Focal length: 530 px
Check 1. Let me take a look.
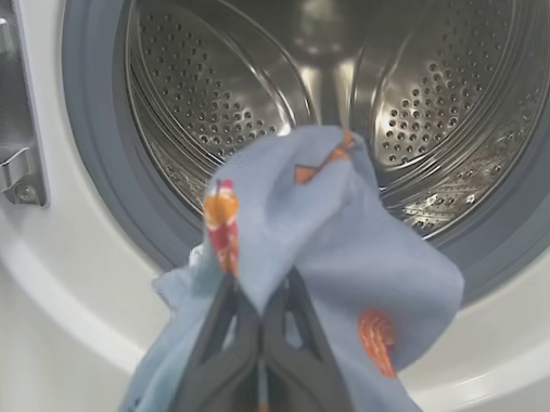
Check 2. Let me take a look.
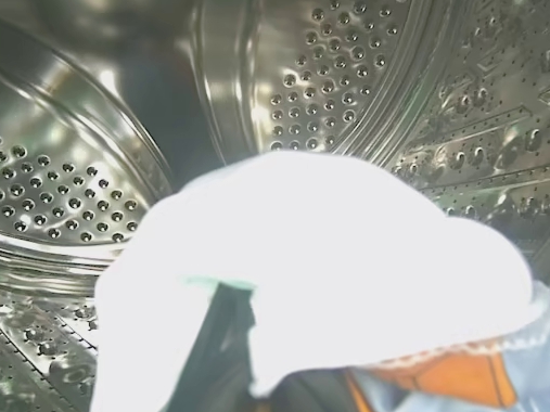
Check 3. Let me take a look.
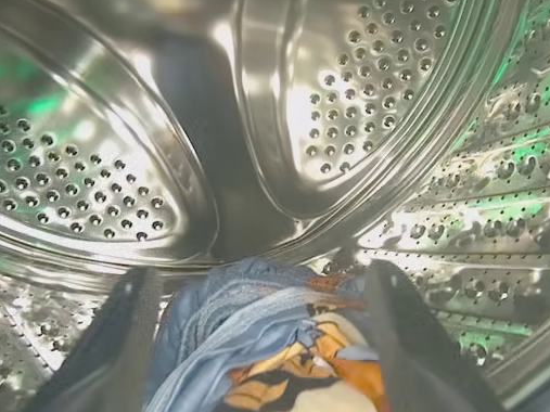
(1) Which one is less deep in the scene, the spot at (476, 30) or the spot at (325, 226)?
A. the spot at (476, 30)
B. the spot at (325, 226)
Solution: A
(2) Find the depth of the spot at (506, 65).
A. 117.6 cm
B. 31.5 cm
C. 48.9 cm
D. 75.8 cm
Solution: B
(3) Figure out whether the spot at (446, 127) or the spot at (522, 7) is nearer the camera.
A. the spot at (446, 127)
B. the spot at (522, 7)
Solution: B
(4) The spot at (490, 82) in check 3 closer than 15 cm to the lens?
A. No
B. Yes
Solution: A
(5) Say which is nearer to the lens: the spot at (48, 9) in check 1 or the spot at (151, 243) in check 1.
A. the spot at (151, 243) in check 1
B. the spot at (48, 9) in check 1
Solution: B
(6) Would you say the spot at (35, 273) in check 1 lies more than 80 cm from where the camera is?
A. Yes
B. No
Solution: B
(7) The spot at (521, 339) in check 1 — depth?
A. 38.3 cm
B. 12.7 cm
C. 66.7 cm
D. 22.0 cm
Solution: A
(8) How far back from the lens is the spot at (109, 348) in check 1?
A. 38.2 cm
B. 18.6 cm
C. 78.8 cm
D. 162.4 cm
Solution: A
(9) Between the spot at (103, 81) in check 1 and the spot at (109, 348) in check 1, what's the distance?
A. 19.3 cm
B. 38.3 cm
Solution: A
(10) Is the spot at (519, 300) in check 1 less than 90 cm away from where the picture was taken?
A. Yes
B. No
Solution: A
